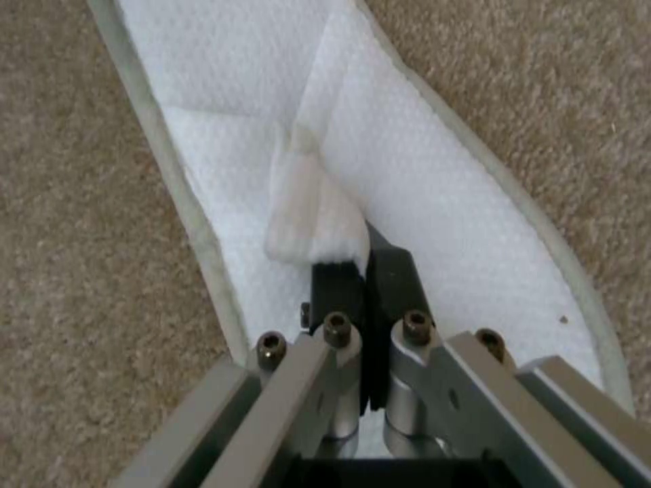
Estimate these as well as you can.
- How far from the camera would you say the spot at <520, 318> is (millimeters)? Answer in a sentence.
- Along the camera's viewing axis, the spot at <520, 318> is 135 millimeters out.
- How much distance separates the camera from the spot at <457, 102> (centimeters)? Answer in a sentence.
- Measured from the camera, the spot at <457, 102> is 15.6 centimeters away.
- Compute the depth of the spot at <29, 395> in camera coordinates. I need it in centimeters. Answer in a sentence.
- The distance from the camera to the spot at <29, 395> is 14.2 centimeters.
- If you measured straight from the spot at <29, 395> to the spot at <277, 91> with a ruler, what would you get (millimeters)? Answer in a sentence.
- The direct distance between the spot at <29, 395> and the spot at <277, 91> works out to 149 millimeters.
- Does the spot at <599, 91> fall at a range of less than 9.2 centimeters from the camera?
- no
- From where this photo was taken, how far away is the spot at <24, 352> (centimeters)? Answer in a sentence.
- Relative to the camera, the spot at <24, 352> sits at a depth of 14.4 centimeters.
